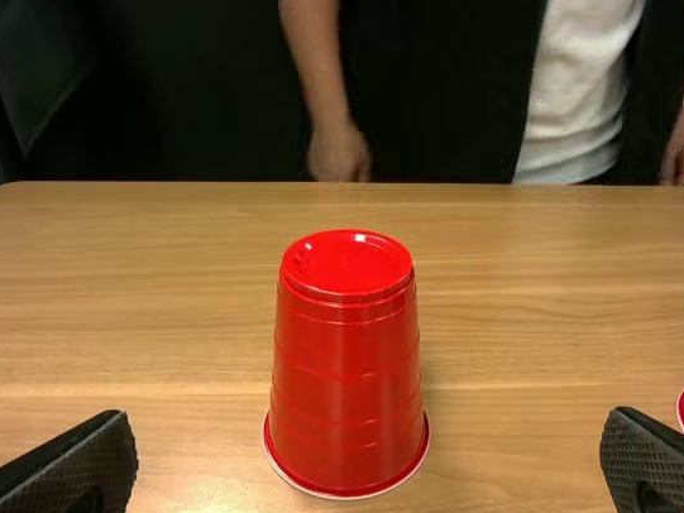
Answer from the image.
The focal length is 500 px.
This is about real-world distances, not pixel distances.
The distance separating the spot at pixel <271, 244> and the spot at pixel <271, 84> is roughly 26.6 cm.
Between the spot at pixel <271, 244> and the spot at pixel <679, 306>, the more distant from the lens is the spot at pixel <271, 244>.
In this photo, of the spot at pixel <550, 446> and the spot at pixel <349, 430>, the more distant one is the spot at pixel <550, 446>.
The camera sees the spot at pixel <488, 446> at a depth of 27.1 cm.
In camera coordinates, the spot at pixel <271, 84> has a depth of 64.1 cm.
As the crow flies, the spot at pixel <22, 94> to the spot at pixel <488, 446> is 68.5 cm.
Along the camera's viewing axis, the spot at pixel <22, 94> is 64.1 cm out.
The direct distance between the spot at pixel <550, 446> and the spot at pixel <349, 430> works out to 12.4 cm.
